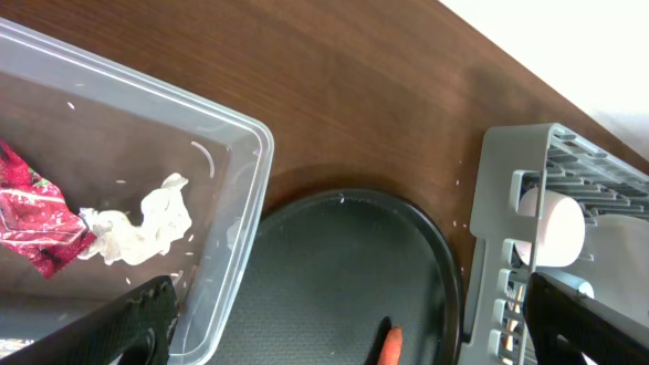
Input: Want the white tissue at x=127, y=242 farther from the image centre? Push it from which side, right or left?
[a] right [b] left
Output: [a] right
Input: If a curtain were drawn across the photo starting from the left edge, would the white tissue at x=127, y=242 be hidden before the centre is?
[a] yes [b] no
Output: [a] yes
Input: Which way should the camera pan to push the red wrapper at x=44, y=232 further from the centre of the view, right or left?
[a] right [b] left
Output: [a] right
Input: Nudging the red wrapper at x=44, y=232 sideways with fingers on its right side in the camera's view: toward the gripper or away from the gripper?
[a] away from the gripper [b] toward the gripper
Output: [a] away from the gripper
